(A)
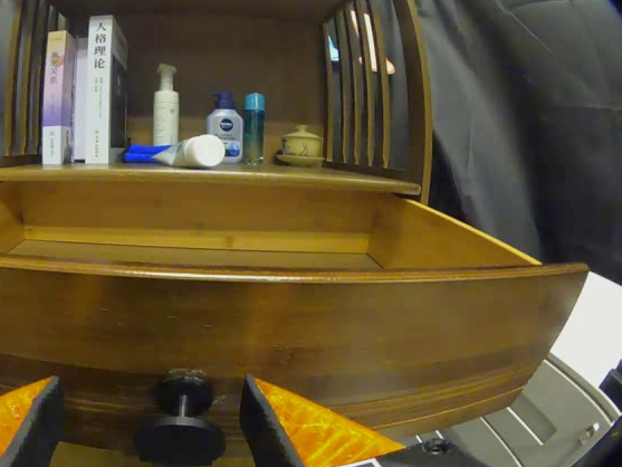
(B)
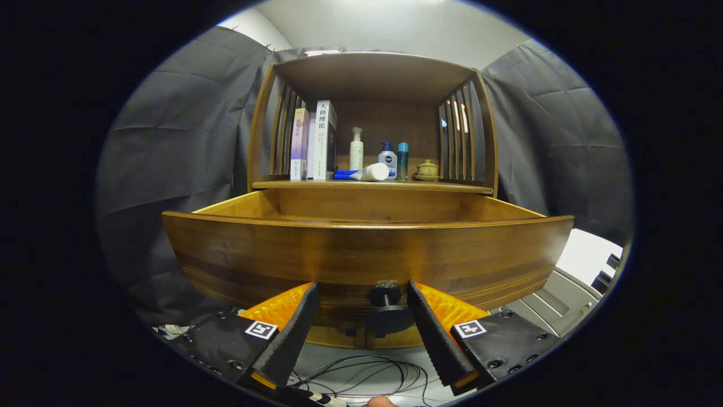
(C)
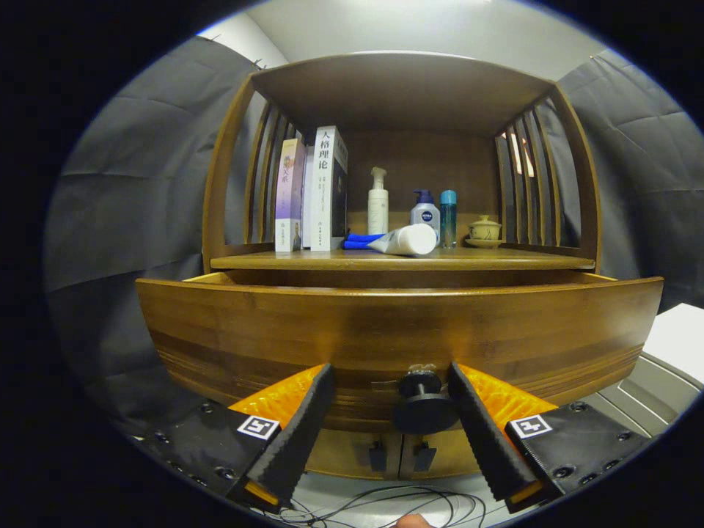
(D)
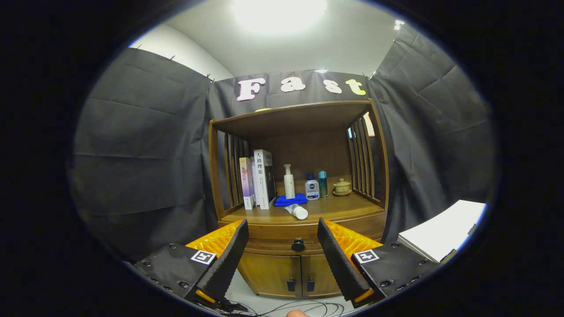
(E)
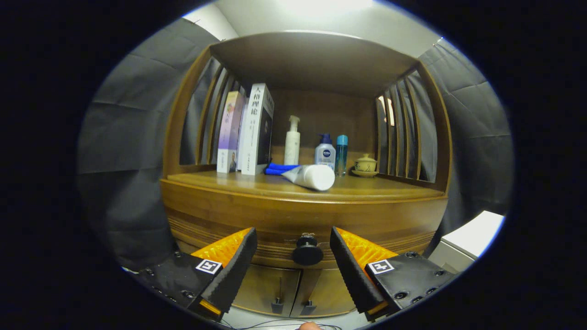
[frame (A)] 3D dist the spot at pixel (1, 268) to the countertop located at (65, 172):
26.5 cm
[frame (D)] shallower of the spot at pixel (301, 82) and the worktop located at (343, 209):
the worktop located at (343, 209)
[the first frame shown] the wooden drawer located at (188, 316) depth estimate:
13.5 cm
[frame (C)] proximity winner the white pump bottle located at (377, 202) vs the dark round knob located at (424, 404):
the dark round knob
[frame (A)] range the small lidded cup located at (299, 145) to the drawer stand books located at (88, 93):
37.0 cm
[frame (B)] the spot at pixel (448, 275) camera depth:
14.0 cm
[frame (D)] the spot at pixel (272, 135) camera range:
72.9 cm
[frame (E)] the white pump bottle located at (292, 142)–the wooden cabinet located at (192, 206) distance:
32.9 cm
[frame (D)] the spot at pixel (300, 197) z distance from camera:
62.0 cm
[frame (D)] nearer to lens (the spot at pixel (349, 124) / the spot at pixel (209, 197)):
the spot at pixel (349, 124)
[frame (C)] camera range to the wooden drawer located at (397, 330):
13.4 cm
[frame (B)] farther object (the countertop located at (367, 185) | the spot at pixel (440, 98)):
the spot at pixel (440, 98)
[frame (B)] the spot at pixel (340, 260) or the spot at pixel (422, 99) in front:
the spot at pixel (340, 260)
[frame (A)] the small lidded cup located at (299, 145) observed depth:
64.6 cm
